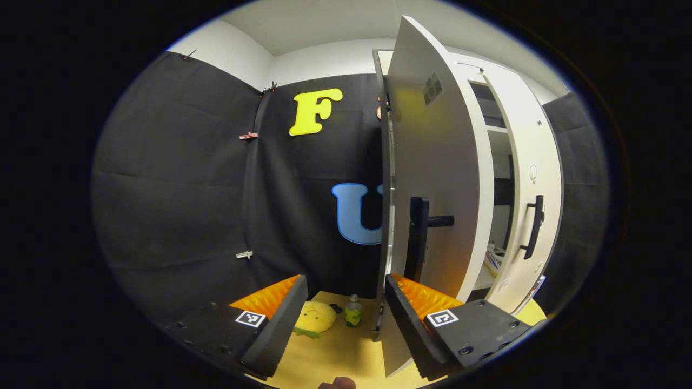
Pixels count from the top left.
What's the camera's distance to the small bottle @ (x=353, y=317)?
49.5 centimeters.
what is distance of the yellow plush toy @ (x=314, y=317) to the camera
49.3 centimeters.
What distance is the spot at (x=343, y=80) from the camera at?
76.6 centimeters.
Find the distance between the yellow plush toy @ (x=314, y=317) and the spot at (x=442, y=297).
62.7 centimeters.
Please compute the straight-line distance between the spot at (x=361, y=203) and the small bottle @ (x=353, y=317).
55.4 centimeters.
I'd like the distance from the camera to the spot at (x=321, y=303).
58.5 centimeters.
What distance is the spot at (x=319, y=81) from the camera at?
79.2 centimeters.
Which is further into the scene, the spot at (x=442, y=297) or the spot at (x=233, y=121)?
The spot at (x=233, y=121).
